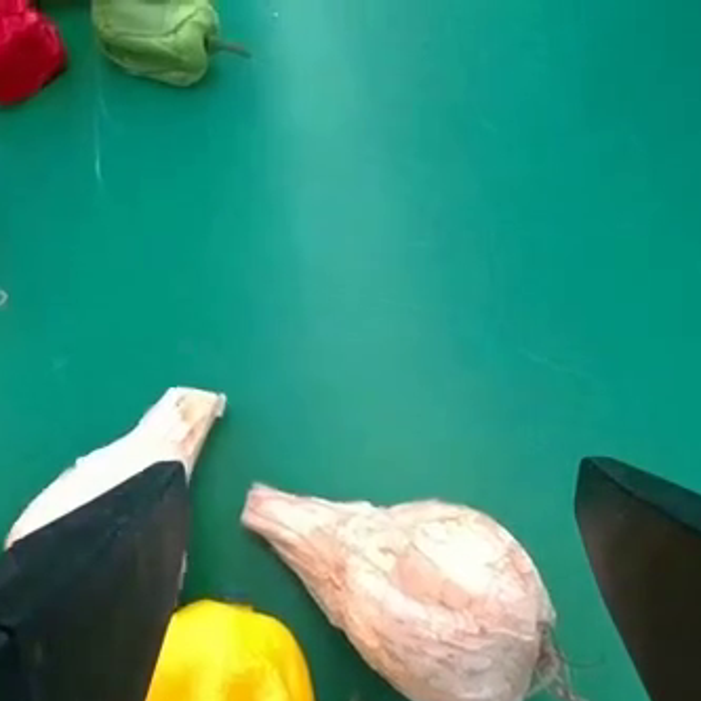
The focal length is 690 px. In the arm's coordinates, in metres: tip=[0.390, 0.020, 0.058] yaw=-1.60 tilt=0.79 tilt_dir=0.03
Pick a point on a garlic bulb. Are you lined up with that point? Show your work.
Garlic bulb: pixel (422, 590)
Where the gripper would land if lowered vertically: (371, 542)
Gap right in the image ≈ 0.009 m
Gap up in the image ≈ -0.010 m
Image right, in the arm's axes = (cos(yaw), sin(yaw)) = (cos(-1.60), sin(-1.60)) = (-0.029, -1.000)
Image up, in the arm's axes = (-sin(yaw), cos(yaw)) = (1.000, -0.029)
Move = gap right × image right + gap up × image up = 0.009 × (-0.029, -1.000) + (-0.010) × (1.000, -0.029) = (-0.010, -0.009) m
Goal = tip + move = (0.390, 0.020) + (-0.010, -0.009) = (0.380, 0.011) m
Distance to move = √((-0.010)² + (-0.009)²) = 0.013 m
Lined up (within 0.02 m)? 0.013 < 0.02, so yes
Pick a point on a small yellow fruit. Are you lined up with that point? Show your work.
Small yellow fruit: pixel (224, 678)
Where the gripper would land if lowered vertically: (371, 542)
Gap right in the image ≈ -0.027 m
Gap up in the image ≈ -0.026 m
Image right, in the arm's axes = (cos(yaw), sin(yaw)) = (cos(-1.60), sin(-1.60)) = (-0.029, -1.000)
Image up, in the arm's axes = (-sin(yaw), cos(yaw)) = (1.000, -0.029)
Move = gap right × image right + gap up × image up = -0.027 × (-0.029, -1.000) + (-0.026) × (1.000, -0.029) = (-0.025, 0.028) m
Goal = tip + move = (0.390, 0.020) + (-0.025, 0.028) = (0.365, 0.048) m
Distance to move = √((-0.025)² + 0.028²) = 0.038 m
Lined up (within 0.02 m)? 0.038 ≥ 0.02, so no
